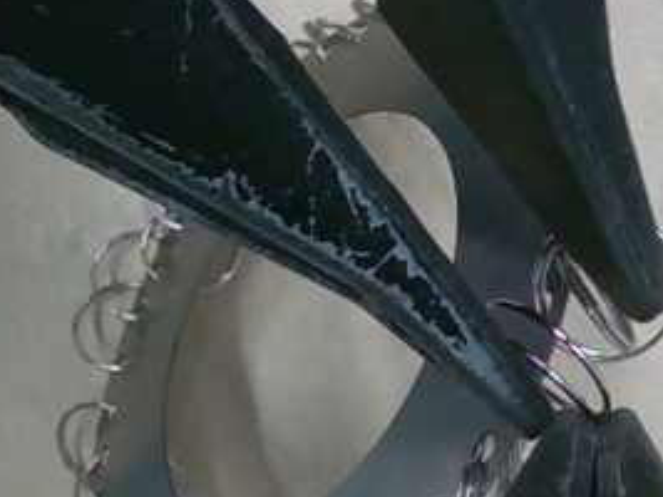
Range to the surface at column 324, row 267? Report lengths in inches.
Answer:
Depth: 4.6 in.
How far away from the viewer does the surface at column 535, row 391 sit? Report lengths in inches.
Answer:
Approximately 5.3 in.
What is the direct line distance between the surface at column 204, row 192 and the surface at column 542, row 391? Report lengths in inches.
Answer:
Estimated: 2.2 in.
